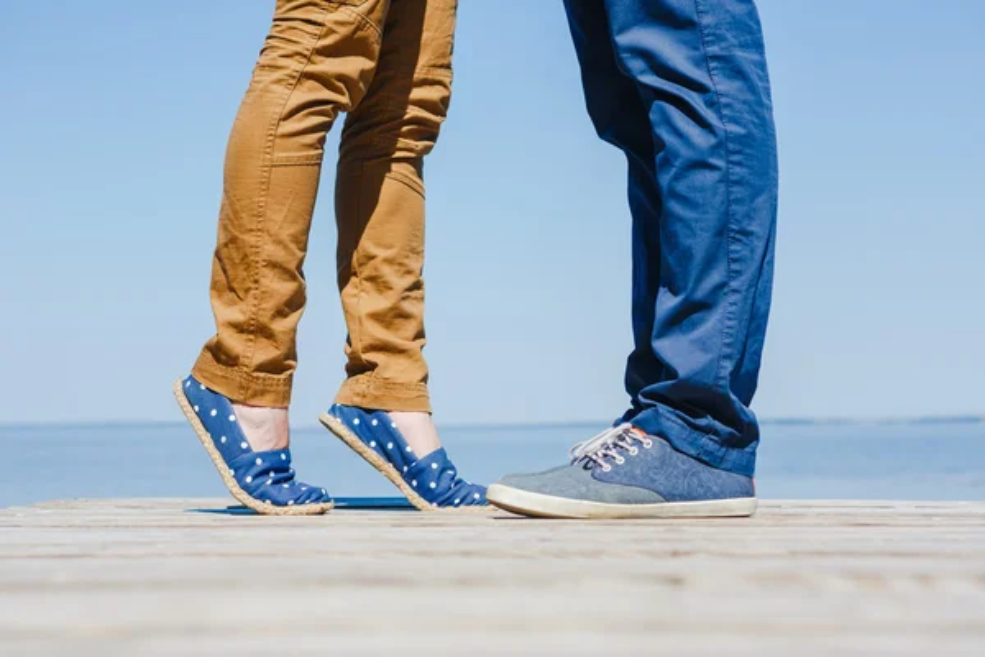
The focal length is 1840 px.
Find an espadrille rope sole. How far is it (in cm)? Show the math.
Pixel: (389, 468)
Endpoints: (319, 419), (488, 511)
Size in the image = sqrt((488 - 319)^2 + (511 - 419)^2) = 192 px
True size ≈ 22.4 cm
Depth = focal length * true size / size in the image = 1840 * 22.4 / 192 = 214.7 cm
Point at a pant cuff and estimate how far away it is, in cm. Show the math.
Pixel: (696, 441)
Endpoints: (637, 414), (754, 468)
Size in the image = sqrt((754 - 637)^2 + (468 - 414)^2) = 129 px
True size ≈ 13.1 cm
Depth = focal length * true size / size in the image = 1840 * 13.1 / 129 = 186.9 cm
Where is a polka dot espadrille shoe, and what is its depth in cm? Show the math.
Pixel: (403, 460)
Endpoints: (329, 409), (486, 509)
Size in the image = sqrt((486 - 329)^2 + (509 - 409)^2) = 186 px
True size ≈ 21.7 cm
Depth = focal length * true size / size in the image = 1840 * 21.7 / 186 = 214.7 cm
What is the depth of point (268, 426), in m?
2.022
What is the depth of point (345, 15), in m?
2.019
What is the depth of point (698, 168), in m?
1.877
